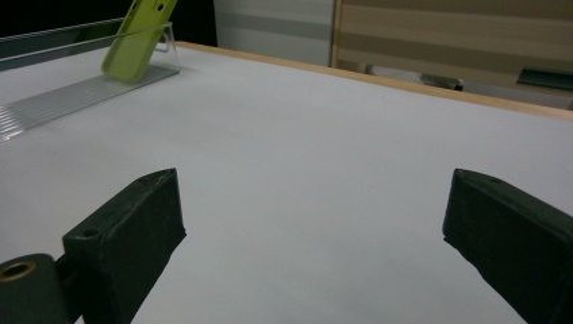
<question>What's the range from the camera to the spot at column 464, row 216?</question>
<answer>approx. 8.6cm</answer>
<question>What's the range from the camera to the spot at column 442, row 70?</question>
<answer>approx. 132.5cm</answer>
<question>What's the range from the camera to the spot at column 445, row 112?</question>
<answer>approx. 34.9cm</answer>
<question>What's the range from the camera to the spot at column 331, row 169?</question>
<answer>approx. 26.3cm</answer>
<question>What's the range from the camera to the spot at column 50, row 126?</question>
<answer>approx. 33.1cm</answer>
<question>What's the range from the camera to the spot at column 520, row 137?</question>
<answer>approx. 30.4cm</answer>
